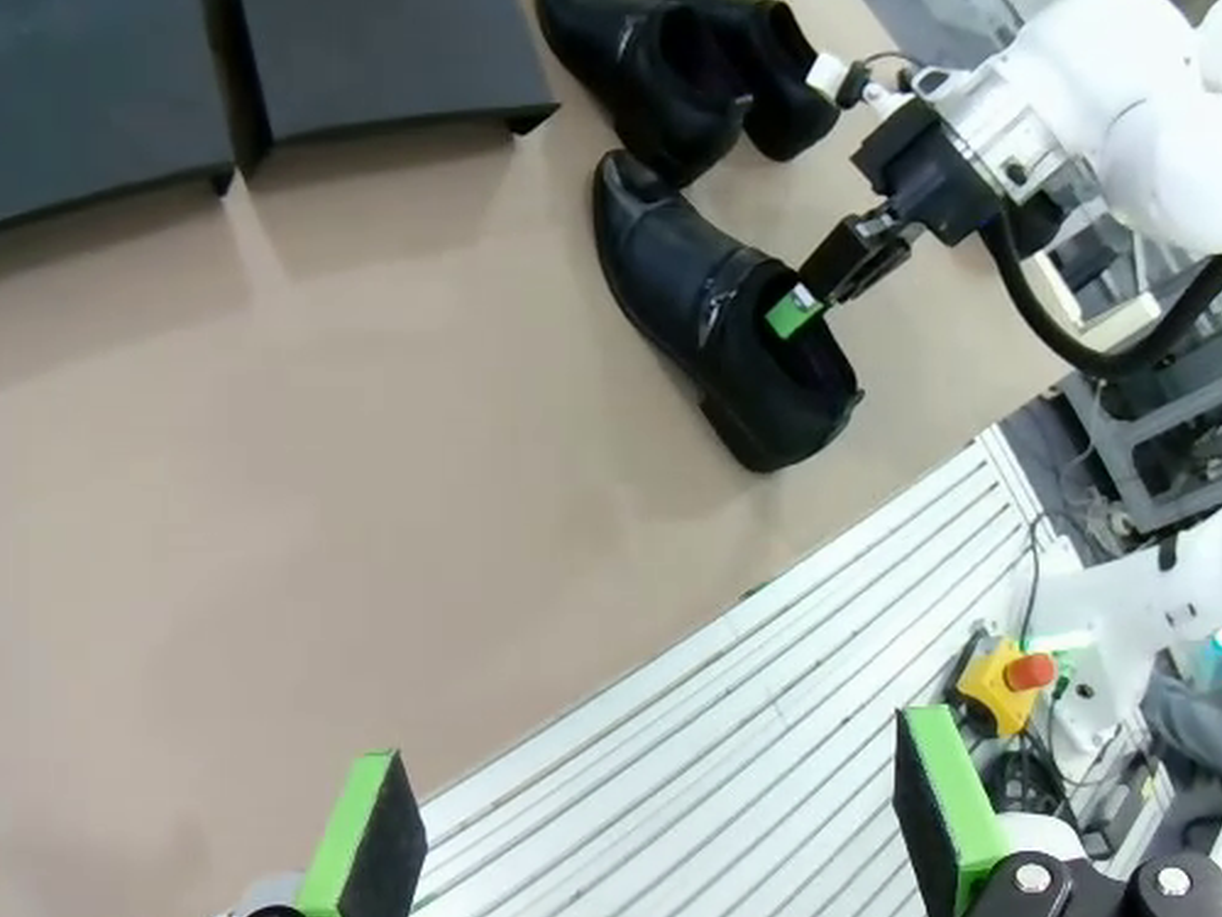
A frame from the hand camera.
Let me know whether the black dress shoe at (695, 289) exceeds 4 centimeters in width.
yes
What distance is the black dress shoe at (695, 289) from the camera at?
The depth is 596 millimeters.
